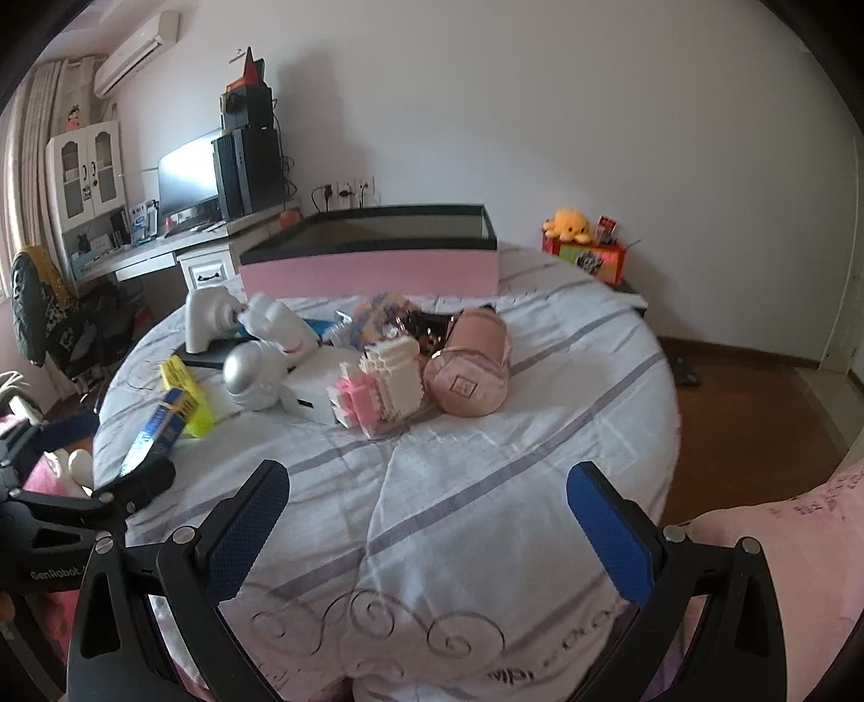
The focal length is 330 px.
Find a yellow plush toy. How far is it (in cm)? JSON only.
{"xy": [568, 225], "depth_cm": 108.5}
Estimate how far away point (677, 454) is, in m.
0.152
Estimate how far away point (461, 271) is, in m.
0.305
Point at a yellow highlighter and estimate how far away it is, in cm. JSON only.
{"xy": [175, 373], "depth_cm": 20.9}
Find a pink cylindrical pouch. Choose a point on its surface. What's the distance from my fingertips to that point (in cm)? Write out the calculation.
Where the fingertips would meet: at (428, 461), depth ≈ 12.9 cm
Pink cylindrical pouch: at (466, 376), depth ≈ 17.5 cm
Ahead = object depth - fingertip depth = 17.5 - 12.9 = 4.6 cm
Right of the fingertips ≈ 2.0 cm
Down from the fingertips ≈ -3.3 cm
Straight-line distance = sqrt(ahead^2 + right^2 + down^2) = sqrt(4.6^2 + 2.0^2 + (-3.3)^2) = 6.0 cm
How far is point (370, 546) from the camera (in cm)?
12.0
